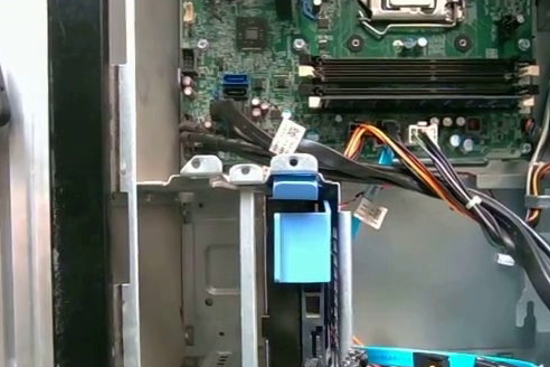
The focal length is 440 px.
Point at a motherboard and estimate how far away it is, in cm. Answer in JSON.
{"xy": [331, 31], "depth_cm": 30.3}
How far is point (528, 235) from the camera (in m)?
0.23
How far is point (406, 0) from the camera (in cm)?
29.9
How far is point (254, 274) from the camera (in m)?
0.17
